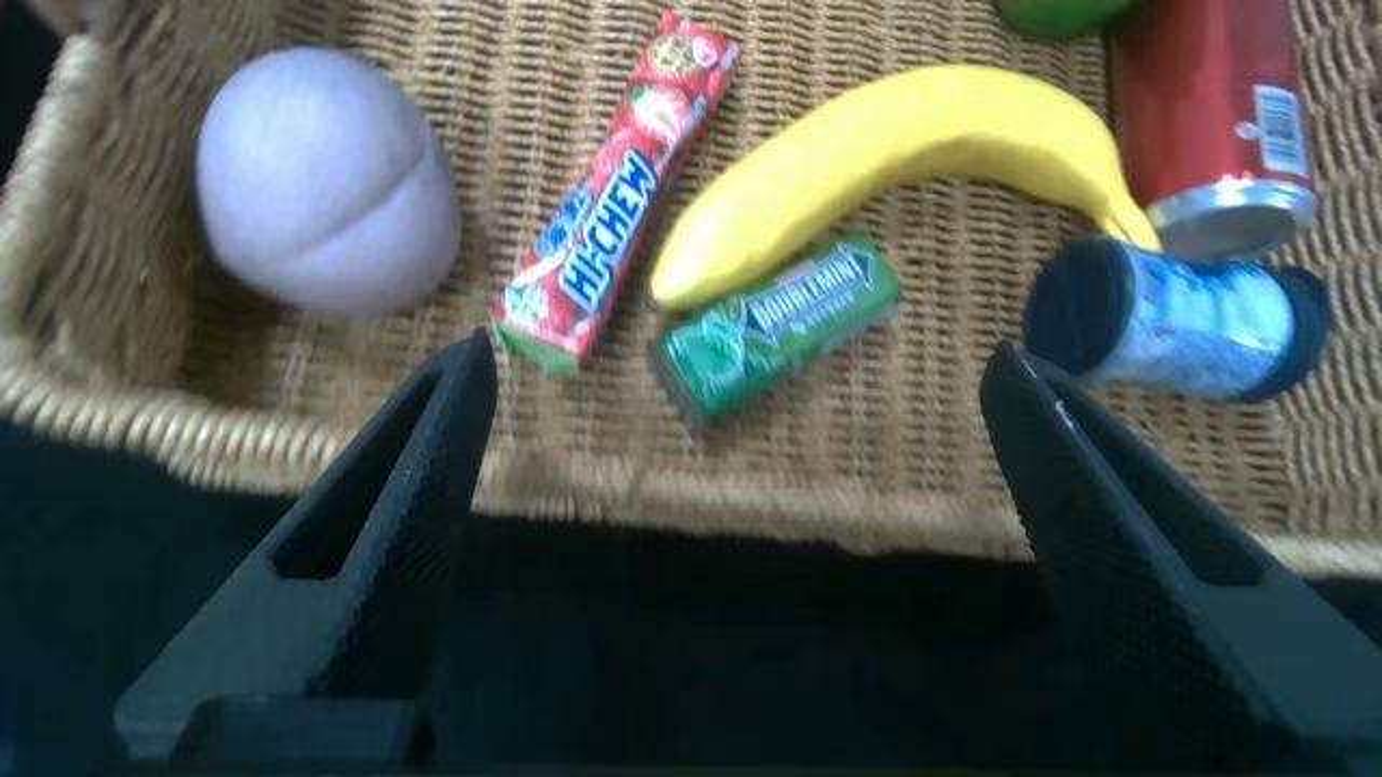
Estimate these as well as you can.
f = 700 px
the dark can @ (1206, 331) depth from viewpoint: 0.220 meters
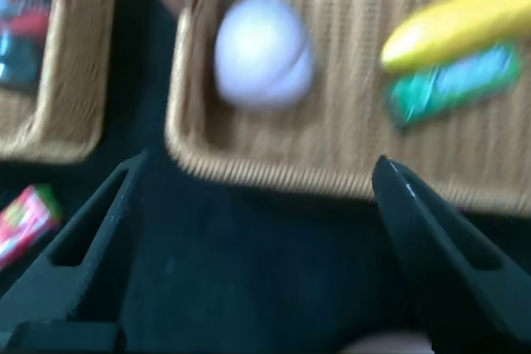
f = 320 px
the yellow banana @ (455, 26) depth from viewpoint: 0.200 meters
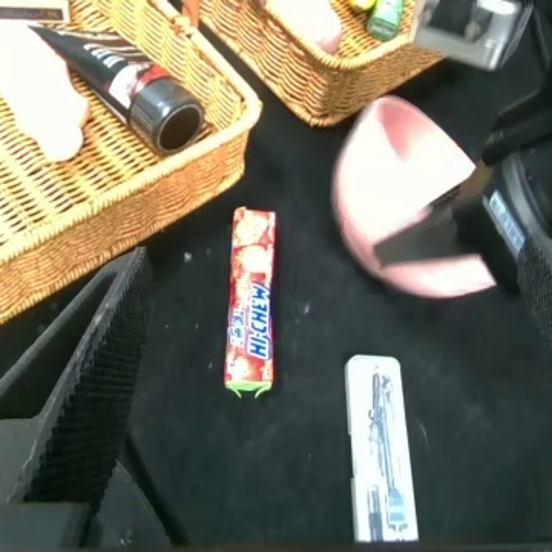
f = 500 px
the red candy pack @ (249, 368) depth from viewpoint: 0.300 meters
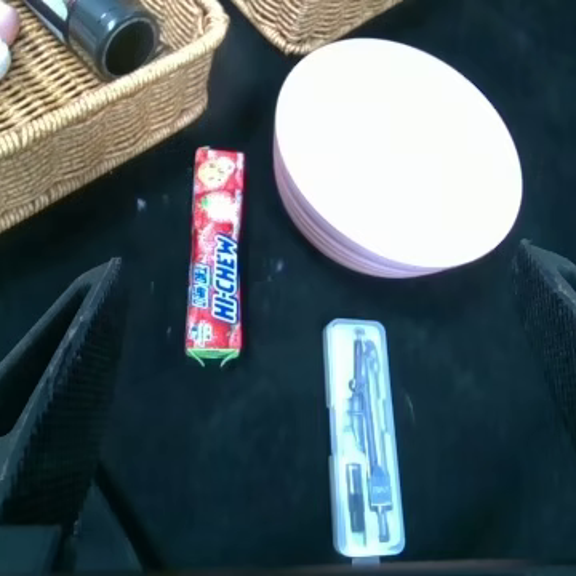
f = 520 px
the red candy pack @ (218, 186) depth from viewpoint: 0.303 meters
